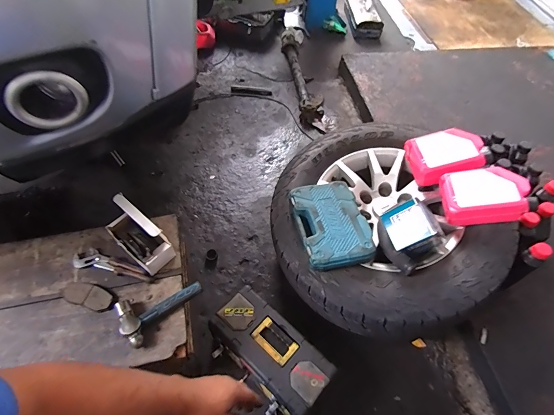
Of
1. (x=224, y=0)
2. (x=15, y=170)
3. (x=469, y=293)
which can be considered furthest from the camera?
(x=224, y=0)

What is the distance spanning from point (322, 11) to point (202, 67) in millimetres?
900

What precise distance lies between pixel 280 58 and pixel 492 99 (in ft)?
3.773

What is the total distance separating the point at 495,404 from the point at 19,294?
1.341 m

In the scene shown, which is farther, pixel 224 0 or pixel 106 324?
pixel 224 0

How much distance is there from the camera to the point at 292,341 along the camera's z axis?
0.917 m

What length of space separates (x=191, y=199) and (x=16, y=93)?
878mm

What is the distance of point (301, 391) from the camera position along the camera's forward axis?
0.846 metres

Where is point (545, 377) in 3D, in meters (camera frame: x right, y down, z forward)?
(0.759, 0.481, 0.936)

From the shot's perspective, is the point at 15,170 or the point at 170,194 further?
the point at 170,194

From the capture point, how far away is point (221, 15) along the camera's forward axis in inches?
66.62

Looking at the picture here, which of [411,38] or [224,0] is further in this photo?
[411,38]

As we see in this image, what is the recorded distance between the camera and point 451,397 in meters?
1.008

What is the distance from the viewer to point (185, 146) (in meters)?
1.537

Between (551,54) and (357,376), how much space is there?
2122 mm

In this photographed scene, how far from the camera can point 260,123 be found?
1675mm

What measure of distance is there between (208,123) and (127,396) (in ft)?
4.587

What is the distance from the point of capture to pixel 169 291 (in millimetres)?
845

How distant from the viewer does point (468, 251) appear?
907 mm

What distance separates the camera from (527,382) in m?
0.955

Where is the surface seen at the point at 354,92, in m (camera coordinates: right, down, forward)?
(0.430, -0.634, 1.828)

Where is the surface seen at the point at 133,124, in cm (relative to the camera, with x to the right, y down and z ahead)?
(-29.9, -17.3, 69.1)

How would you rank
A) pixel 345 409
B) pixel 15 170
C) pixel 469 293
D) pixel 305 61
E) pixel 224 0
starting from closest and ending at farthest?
pixel 15 170, pixel 469 293, pixel 345 409, pixel 224 0, pixel 305 61
